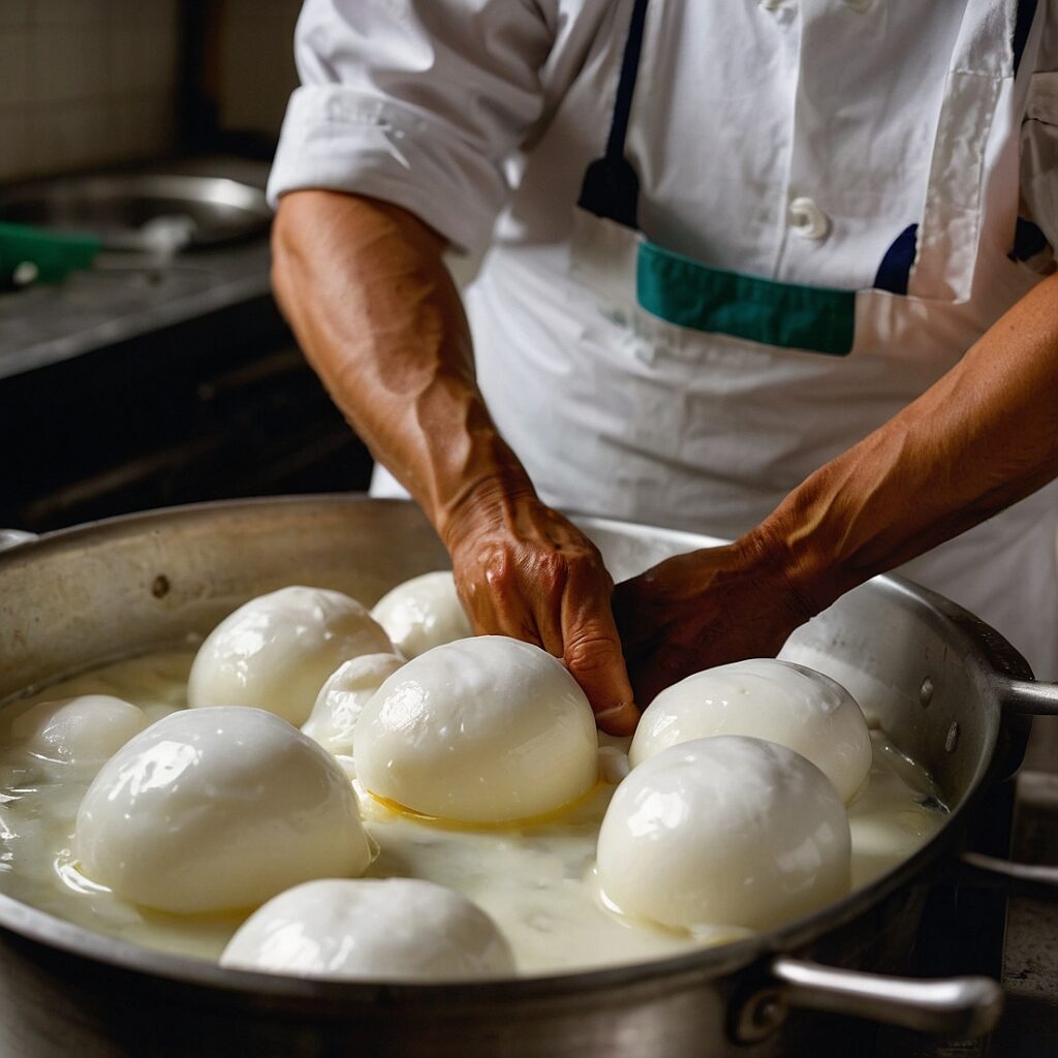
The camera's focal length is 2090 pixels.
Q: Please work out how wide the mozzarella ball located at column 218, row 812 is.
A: 4.8 inches.
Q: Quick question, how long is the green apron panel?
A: 5.2 inches.
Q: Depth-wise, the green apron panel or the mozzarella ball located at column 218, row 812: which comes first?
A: The mozzarella ball.
